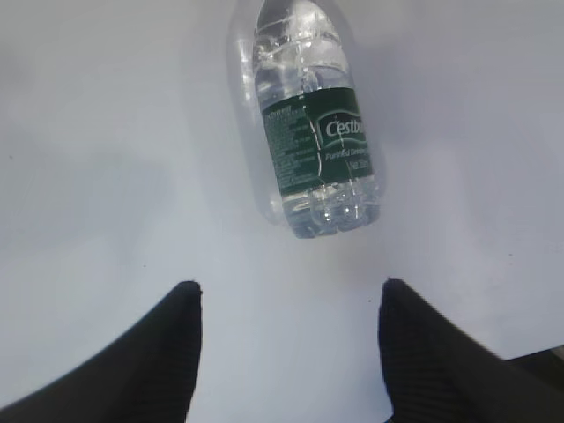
the spot at pixel [388, 333] to the spot at pixel [538, 18] straight line (cm) = 29.3
which nearer the spot at pixel [552, 328] vs the spot at pixel [293, 19] = spot at pixel [293, 19]
distance camera to the spot at pixel [79, 411] (cm) = 6.3
